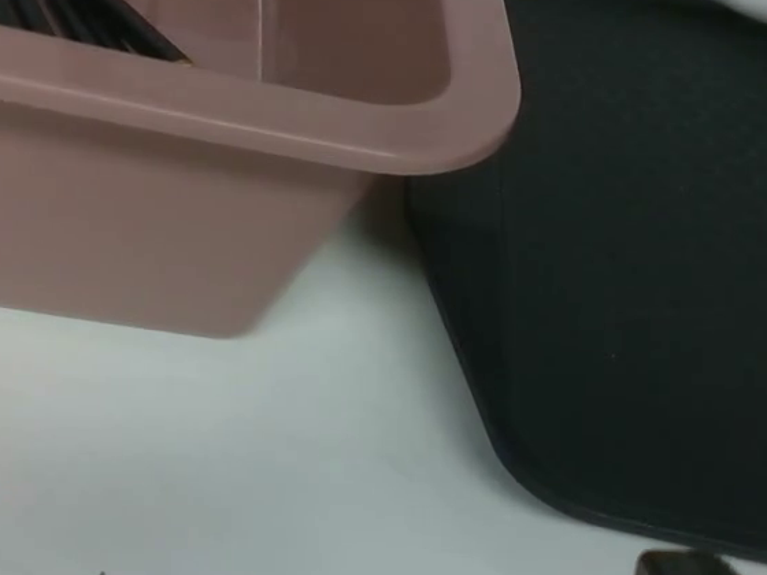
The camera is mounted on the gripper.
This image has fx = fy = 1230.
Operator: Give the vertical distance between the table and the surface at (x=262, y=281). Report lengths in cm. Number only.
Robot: 3
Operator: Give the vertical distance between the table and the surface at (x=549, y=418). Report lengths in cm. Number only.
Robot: 0
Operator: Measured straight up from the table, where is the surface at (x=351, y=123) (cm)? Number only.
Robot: 8
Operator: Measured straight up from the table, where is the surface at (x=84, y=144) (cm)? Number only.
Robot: 6
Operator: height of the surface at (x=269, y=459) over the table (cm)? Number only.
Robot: 0
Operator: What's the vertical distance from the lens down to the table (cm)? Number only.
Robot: 21
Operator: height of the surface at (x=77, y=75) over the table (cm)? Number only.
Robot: 8
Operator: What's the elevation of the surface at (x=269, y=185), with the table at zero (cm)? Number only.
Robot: 6
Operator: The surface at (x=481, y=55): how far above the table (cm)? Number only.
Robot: 9
